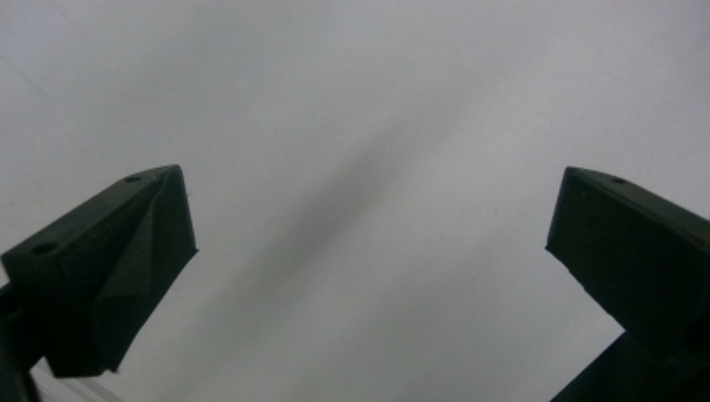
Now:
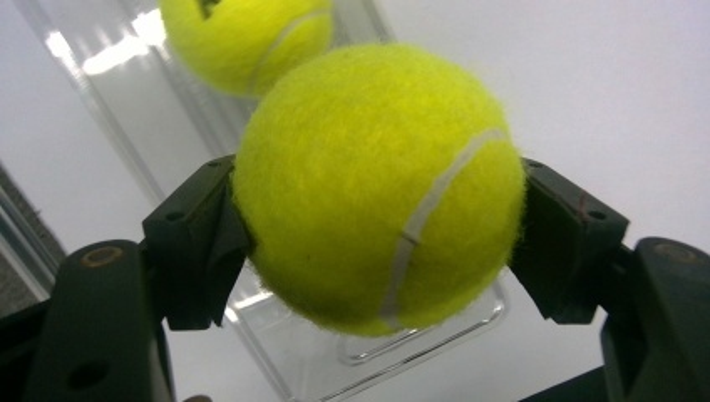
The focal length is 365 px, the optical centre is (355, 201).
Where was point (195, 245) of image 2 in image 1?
on the gripper
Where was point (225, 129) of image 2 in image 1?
out of view
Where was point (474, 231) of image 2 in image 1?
out of view
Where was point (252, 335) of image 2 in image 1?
out of view
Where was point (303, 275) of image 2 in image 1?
out of view
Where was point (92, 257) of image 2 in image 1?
on the gripper
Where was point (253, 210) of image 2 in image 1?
moved
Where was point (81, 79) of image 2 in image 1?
out of view
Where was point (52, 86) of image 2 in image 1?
out of view
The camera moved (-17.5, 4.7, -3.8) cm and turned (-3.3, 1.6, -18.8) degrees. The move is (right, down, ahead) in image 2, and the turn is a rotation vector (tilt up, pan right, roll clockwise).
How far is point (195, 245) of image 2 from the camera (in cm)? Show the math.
Same point in image 1: it moves with the camera, so can't triangulate
Estimated depth ≈ 7.3 cm
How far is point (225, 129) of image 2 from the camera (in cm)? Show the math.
Same point in image 1: out of view, so can't triangulate
Estimated depth ≈ 19.3 cm
